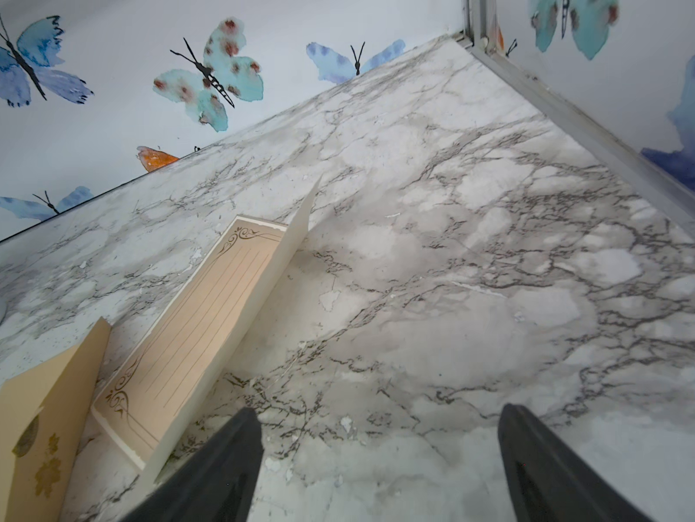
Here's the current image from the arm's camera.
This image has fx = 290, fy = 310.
> Which one is closer to the fingertips here, the letter paper at <189, 344> or the tan envelope at <45, 407>?
the letter paper
